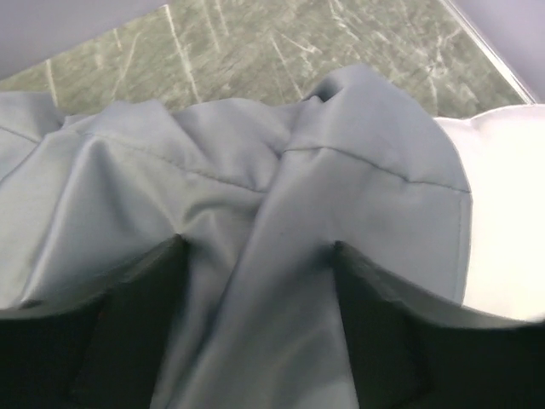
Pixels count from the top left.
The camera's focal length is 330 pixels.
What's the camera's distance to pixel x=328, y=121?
Approximately 16.8cm.
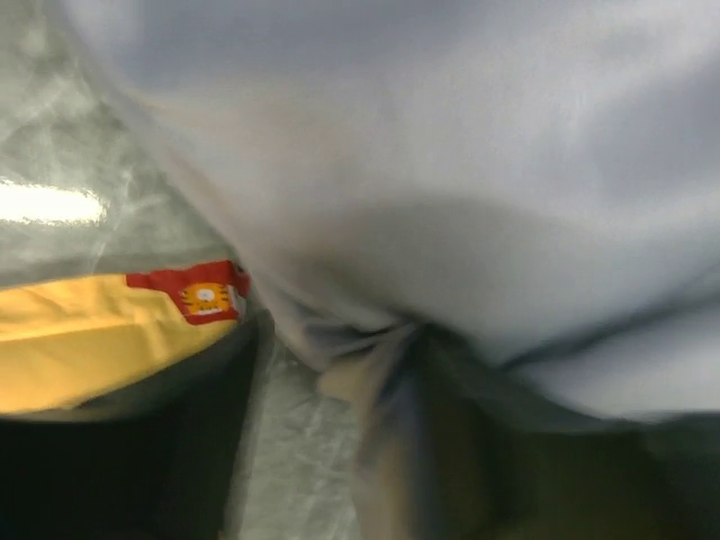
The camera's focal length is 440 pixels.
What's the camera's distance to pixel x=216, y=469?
Approximately 9.9cm.
